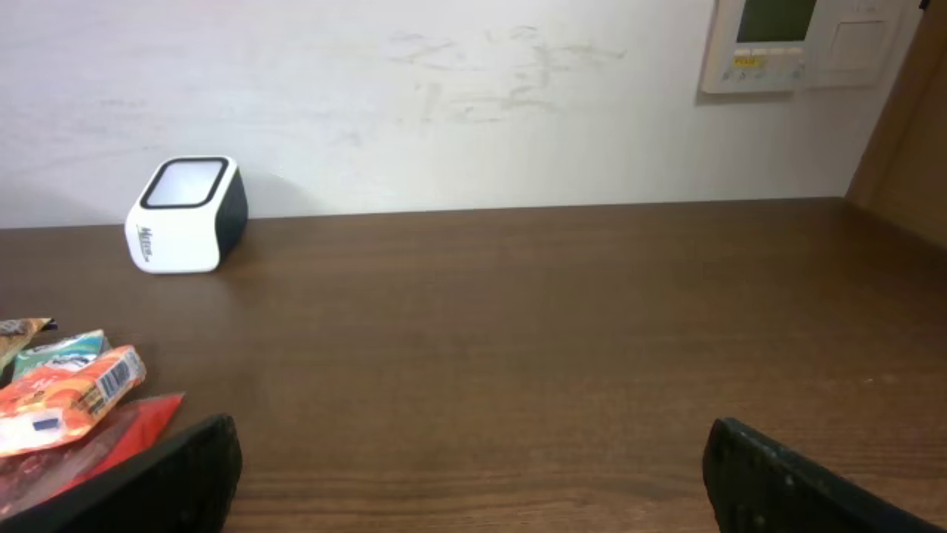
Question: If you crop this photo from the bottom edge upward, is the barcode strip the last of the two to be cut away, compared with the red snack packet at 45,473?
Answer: yes

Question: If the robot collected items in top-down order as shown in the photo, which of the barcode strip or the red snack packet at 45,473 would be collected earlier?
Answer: the barcode strip

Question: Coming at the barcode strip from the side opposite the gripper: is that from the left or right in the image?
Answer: left

